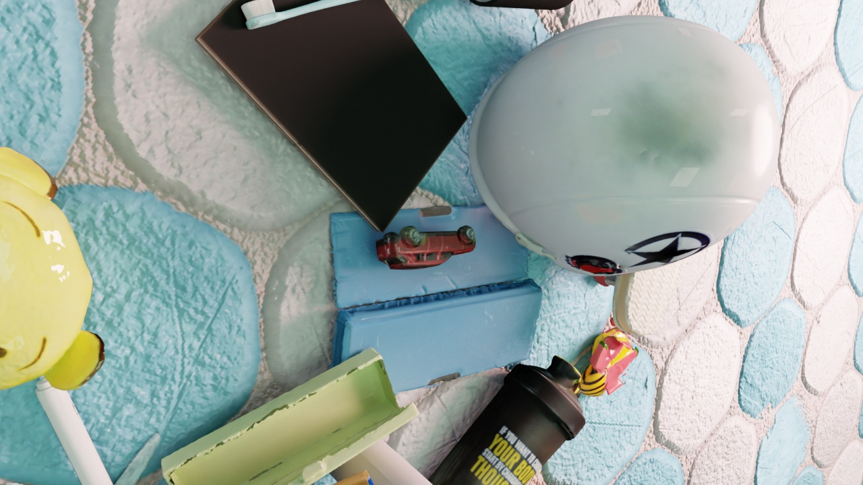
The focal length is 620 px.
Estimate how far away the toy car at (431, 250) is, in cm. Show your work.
Opposite edges: (376, 249), (475, 244)
Physical size: about 8.7 cm
Size in pixels = sqrt((475 - 376)^2 + (249 - 244)^2) = 99 px
Distance from the camera = focal length * physical size / size in pixels = 620 * 8.7 / 99 = 54.5 cm
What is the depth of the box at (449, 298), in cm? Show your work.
Opposite edges: (334, 298), (541, 298)
Physical size: about 19.7 cm
Size in pixels = 541 - 334 = 207 px
Distance from the camera = focal length * physical size / size in pixels = 620 * 19.7 / 207 = 59.0 cm
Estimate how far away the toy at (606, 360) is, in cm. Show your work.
Opposite edges: (615, 325), (579, 394)
Physical size: about 9.6 cm
Size in pixels = sqrt((615 - 579)^2 + (394 - 325)^2) = 78 px
Distance from the camera = focal length * physical size / size in pixels = 620 * 9.6 / 78 = 76.3 cm
